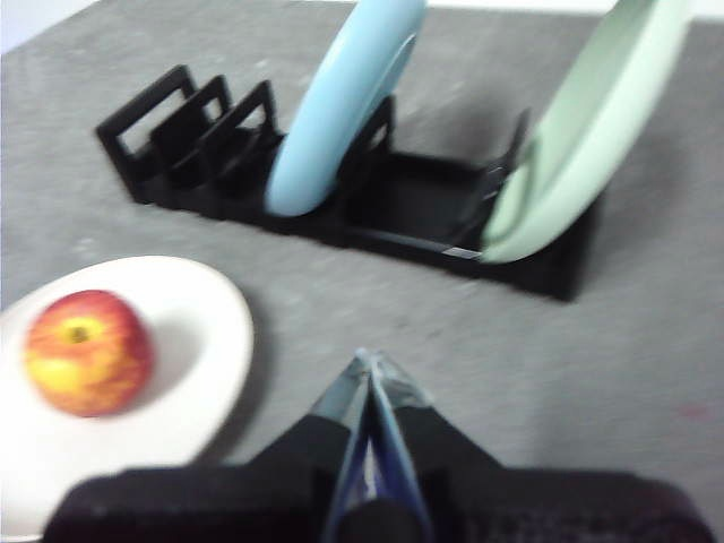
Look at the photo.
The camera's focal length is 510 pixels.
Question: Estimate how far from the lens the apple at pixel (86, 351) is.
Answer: 11.3 in

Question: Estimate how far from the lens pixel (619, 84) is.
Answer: 9.2 in

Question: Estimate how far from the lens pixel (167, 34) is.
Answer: 29.1 in

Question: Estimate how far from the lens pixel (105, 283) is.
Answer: 15.1 in

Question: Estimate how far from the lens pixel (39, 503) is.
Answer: 11.3 in

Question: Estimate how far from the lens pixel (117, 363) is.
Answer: 11.5 in

